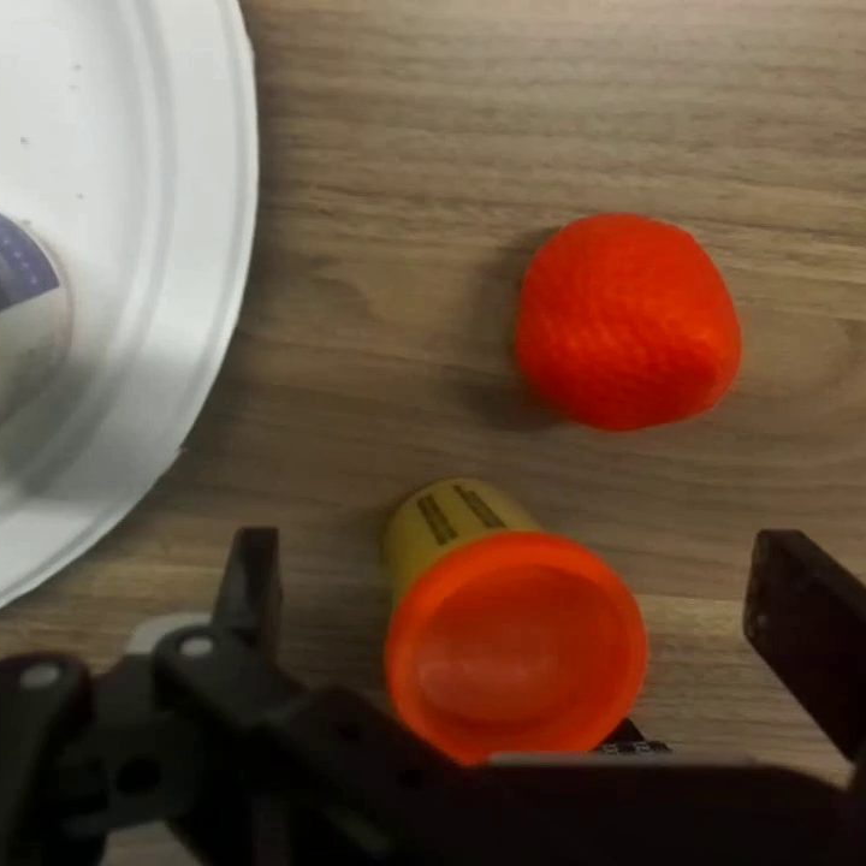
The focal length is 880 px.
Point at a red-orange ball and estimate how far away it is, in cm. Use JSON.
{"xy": [628, 344], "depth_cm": 16.5}
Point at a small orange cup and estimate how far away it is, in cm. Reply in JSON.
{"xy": [516, 641], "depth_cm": 17.2}
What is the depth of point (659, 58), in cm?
19.1
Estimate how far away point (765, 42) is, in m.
0.193
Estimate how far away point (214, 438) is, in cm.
20.7
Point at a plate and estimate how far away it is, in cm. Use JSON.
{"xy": [61, 110], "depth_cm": 17.9}
